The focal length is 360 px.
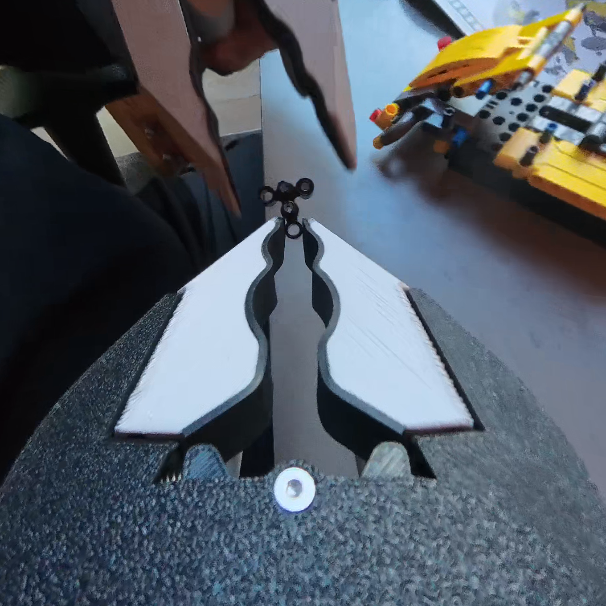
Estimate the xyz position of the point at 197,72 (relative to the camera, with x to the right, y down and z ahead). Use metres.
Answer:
(-0.043, -0.093, 0.134)

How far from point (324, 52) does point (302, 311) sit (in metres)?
0.115

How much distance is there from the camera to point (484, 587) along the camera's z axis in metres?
0.048

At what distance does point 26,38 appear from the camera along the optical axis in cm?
24.4

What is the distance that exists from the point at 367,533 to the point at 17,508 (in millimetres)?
51

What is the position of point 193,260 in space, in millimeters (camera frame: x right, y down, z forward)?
(-89, -36, 289)

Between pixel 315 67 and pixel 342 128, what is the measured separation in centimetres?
2.6

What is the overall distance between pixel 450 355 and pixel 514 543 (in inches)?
1.41

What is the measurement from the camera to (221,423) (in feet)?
0.224

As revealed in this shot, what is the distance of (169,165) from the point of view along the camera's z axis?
109.8 cm

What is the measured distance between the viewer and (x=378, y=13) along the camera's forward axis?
0.253 meters

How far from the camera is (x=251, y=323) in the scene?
0.285 ft

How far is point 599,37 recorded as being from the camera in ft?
0.694

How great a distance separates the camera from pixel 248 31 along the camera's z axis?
0.532ft

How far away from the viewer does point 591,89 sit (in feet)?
0.515

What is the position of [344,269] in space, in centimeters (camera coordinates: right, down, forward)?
(1.2, -1.0, 10.5)

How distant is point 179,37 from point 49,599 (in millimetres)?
158
